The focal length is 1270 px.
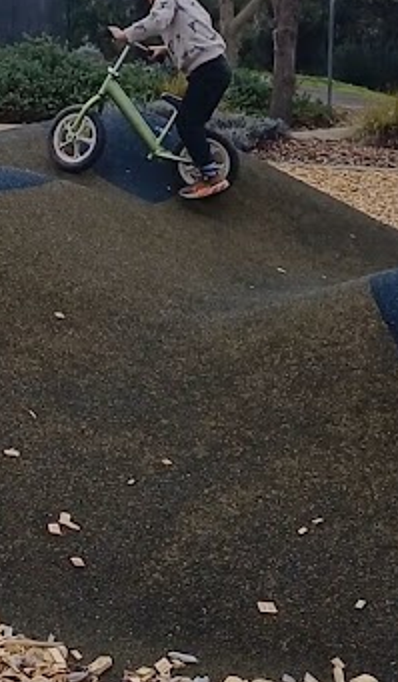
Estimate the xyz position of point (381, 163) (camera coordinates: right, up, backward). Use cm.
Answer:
(203, 199, -1429)

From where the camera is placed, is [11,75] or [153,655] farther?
[11,75]

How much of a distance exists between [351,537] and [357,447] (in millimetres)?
484

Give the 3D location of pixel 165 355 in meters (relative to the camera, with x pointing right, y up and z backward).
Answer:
(-0.14, -0.06, -5.15)

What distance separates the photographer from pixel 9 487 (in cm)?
426

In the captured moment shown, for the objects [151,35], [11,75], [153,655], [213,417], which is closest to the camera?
[153,655]

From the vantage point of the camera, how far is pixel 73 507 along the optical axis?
416 cm

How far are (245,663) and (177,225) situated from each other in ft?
12.8

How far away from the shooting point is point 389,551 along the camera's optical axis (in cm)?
394

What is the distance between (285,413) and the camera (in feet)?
15.2

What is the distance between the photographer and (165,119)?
28.9 ft

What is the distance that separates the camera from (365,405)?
15.1 feet

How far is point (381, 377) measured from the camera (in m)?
4.73

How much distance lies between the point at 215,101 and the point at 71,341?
8.83 ft

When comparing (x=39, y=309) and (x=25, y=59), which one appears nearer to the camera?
(x=39, y=309)

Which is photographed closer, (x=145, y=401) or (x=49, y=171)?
(x=145, y=401)

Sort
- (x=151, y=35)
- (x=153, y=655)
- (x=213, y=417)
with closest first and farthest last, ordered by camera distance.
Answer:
1. (x=153, y=655)
2. (x=213, y=417)
3. (x=151, y=35)

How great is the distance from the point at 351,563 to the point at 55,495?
3.26 feet

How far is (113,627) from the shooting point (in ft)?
12.0

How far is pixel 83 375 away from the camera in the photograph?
4970 mm

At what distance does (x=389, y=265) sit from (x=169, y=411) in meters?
3.47

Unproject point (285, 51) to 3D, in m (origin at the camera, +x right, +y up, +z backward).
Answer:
(1.08, 3.64, -15.90)

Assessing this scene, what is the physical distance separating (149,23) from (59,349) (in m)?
2.70
